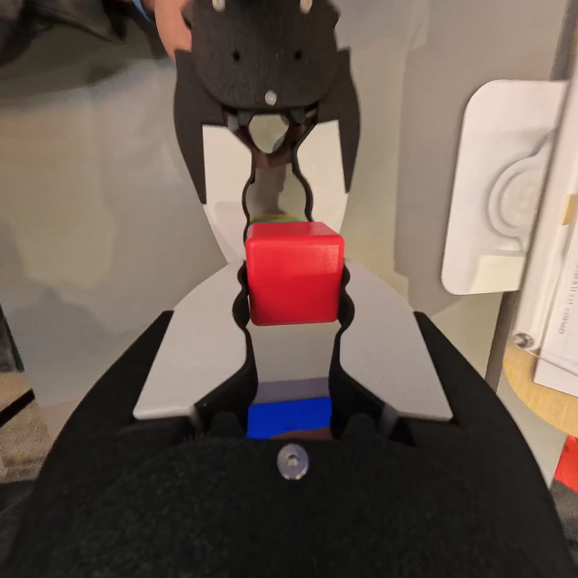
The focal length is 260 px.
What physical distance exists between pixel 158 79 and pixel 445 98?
0.274 metres

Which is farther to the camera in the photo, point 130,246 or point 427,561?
point 130,246

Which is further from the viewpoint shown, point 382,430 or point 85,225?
point 85,225

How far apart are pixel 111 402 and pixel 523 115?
16.03 inches

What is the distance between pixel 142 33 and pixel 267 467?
12.57 inches

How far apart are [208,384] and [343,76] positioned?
0.532 feet

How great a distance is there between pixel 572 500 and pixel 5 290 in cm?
288.5

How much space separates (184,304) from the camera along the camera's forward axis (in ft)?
0.312

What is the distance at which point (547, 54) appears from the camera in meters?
0.248

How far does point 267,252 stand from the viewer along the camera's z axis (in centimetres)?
10.5

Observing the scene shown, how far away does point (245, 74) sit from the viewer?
0.126m

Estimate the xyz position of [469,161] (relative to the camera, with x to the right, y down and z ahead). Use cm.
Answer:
(19.5, -13.7, 27.1)

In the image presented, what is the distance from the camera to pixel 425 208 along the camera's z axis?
11.31 inches

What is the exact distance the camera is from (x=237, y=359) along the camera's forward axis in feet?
0.244

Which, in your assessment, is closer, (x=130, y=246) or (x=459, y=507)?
(x=459, y=507)

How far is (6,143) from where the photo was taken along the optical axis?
23.0cm

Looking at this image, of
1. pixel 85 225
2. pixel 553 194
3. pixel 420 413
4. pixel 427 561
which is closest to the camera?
pixel 427 561

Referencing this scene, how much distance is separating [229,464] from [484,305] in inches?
15.50

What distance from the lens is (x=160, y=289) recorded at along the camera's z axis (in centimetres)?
28.5

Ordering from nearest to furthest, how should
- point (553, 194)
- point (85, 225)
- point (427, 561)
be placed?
point (427, 561)
point (553, 194)
point (85, 225)

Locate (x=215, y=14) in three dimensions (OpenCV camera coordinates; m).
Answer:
(-0.034, -0.126, 0.116)

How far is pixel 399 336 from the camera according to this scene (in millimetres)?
81

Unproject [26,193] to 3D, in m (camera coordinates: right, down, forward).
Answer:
(-0.241, -0.088, 0.243)
